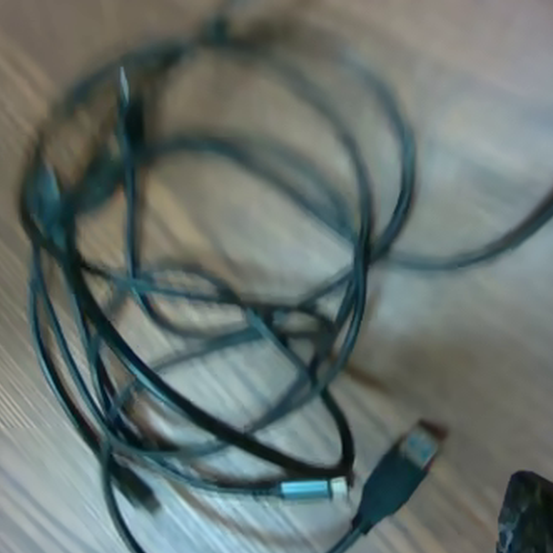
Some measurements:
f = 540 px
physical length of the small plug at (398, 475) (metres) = 0.051
